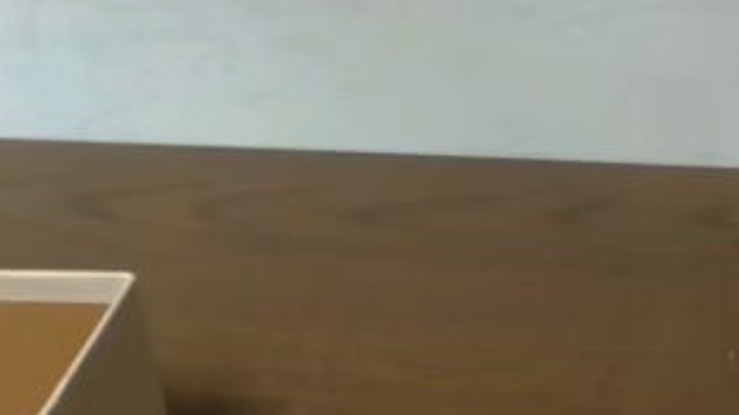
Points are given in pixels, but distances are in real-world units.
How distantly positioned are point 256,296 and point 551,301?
0.528ft

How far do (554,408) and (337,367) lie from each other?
105 mm

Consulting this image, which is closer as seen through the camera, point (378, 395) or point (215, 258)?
point (378, 395)

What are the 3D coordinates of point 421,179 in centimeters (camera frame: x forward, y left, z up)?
(58.4, -3.8, 1.9)

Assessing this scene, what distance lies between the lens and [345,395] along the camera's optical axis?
378 millimetres

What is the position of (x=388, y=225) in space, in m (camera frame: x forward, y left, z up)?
(0.524, -0.013, -0.012)

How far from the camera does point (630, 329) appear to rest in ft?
1.354

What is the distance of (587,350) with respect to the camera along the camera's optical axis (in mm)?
399

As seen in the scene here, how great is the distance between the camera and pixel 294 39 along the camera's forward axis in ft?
1.984

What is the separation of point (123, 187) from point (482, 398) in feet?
1.082

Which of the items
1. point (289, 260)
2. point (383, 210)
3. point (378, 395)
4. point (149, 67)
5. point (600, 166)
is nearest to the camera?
point (378, 395)

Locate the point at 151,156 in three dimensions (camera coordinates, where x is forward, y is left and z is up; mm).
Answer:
(637, 163, 37)

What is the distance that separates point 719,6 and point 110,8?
0.424 m

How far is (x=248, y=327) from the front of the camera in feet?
1.415

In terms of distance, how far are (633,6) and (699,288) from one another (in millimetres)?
204

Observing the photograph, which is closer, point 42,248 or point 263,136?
point 42,248

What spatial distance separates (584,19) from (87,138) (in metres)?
0.394

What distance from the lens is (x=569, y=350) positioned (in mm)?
400

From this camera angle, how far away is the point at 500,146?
1.993ft

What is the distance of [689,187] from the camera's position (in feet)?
1.820

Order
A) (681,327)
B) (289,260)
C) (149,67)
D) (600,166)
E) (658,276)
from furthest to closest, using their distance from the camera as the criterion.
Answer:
(149,67) → (600,166) → (289,260) → (658,276) → (681,327)

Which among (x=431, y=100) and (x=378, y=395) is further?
(x=431, y=100)

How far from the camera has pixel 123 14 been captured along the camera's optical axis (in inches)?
24.54
